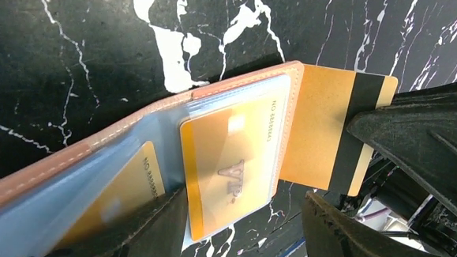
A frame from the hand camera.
**Along the line the hand is pointing, how far ahead of the fingertips does the orange credit card seen at column 230, row 165 lie?**
12 millimeters.

**Estimate the left/right move needed to align the gripper with the orange credit card seen at column 230, row 165.**
Left: 7 millimeters.

**To center the gripper on the reddish-brown card holder seen at column 159, row 118, go left or right?**
Left.

